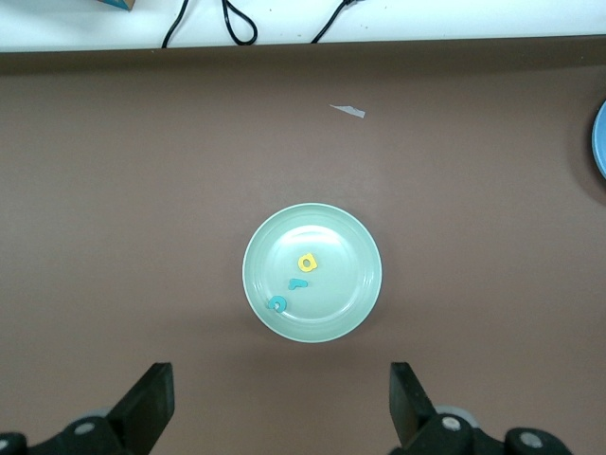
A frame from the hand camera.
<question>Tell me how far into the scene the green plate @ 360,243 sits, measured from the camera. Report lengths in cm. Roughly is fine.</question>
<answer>Maybe 53 cm.</answer>
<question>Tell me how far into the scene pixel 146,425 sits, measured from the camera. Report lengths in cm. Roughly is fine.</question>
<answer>Maybe 12 cm.</answer>
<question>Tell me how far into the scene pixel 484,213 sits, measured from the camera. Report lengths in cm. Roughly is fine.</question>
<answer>Maybe 55 cm.</answer>
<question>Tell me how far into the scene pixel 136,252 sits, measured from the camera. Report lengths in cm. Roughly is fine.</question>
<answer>Maybe 55 cm.</answer>
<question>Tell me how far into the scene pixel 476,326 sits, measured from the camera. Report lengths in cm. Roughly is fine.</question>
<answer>Maybe 54 cm.</answer>
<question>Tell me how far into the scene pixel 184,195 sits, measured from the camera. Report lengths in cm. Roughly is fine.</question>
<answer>Maybe 55 cm.</answer>
